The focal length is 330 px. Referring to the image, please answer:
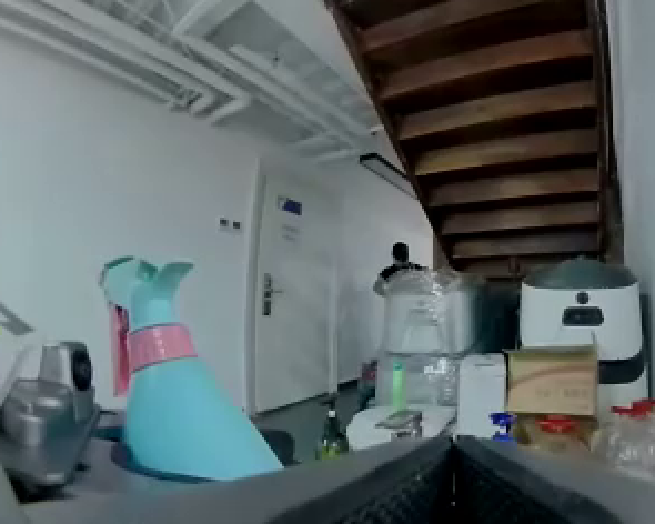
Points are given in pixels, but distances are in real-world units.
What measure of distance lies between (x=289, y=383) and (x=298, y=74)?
8.173 feet

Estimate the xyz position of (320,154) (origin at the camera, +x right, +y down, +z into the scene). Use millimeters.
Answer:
(-96, -1032, 3298)

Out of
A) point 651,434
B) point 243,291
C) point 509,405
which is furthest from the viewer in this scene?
point 243,291

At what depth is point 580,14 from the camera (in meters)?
1.032

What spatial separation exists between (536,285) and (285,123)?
2.695 m

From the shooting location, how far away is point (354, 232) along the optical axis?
3.721 metres

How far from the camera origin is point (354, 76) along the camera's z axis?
2.113 metres

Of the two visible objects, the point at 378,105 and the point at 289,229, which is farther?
the point at 289,229

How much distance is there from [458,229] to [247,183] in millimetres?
1735

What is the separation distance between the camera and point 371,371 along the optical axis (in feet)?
8.604

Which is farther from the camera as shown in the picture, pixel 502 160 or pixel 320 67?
pixel 320 67

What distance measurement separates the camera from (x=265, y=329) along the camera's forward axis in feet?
9.441

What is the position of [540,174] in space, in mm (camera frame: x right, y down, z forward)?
(1288, -585, 1772)

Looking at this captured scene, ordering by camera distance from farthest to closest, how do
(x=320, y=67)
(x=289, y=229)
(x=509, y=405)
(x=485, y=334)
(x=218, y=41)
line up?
1. (x=289, y=229)
2. (x=320, y=67)
3. (x=218, y=41)
4. (x=485, y=334)
5. (x=509, y=405)

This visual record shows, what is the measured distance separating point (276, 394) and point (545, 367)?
2393mm

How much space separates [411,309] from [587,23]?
1.677 metres

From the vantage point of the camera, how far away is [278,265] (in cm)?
302.2

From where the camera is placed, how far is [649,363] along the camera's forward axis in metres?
0.998

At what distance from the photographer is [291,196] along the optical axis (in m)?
3.170

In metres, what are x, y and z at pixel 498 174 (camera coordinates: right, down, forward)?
(1.077, -0.601, 1.961)

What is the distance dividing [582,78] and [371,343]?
329.5 cm

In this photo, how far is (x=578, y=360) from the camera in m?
0.840

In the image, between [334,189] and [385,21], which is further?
[334,189]
